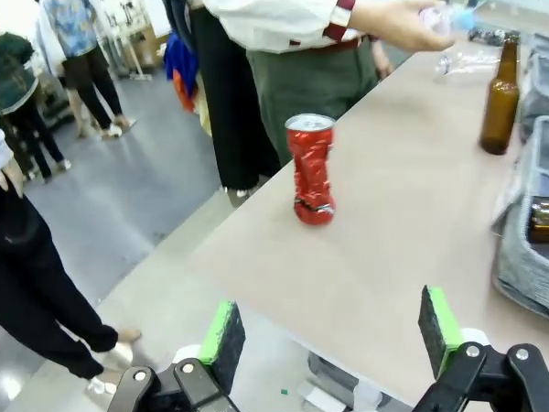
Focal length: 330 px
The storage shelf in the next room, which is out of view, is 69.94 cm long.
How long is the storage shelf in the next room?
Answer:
The storage shelf in the next room is 69.94 cm long.
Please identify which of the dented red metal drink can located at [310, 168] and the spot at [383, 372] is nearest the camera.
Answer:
the spot at [383, 372]
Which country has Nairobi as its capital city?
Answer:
Nairobi is the capital city of Kenya.
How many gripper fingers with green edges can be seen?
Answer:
There are two gripper fingers with green edges.
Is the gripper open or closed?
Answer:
The gripper is open, with its two fingers spread apart.
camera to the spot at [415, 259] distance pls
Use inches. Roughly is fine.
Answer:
approximately 13 inches
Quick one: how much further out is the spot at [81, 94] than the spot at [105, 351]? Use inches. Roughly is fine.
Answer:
approximately 55 inches
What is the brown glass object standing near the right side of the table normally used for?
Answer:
It is a bottle, normally used for holding a drink or other liquid.
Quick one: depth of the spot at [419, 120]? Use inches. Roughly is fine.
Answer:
approximately 21 inches
